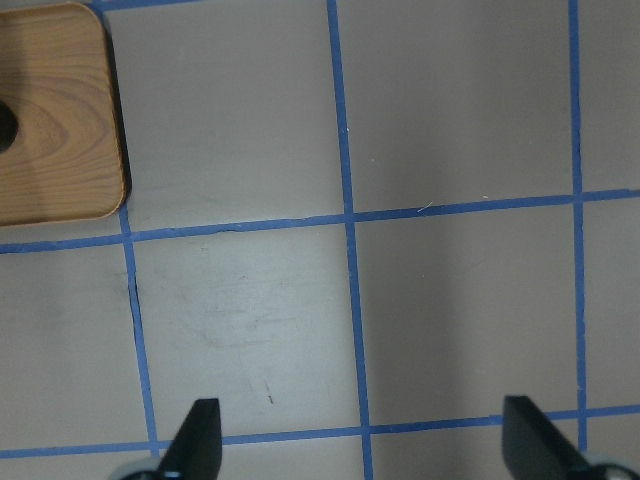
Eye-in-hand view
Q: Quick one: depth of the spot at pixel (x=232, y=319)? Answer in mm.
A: 509 mm
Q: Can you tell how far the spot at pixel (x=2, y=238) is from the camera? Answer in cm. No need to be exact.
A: 50 cm
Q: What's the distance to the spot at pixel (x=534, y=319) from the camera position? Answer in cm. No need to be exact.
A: 50 cm
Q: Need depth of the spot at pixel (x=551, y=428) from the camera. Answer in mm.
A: 123 mm
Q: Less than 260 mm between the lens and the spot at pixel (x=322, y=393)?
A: no
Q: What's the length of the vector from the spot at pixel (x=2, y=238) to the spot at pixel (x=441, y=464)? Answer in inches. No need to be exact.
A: 22 in
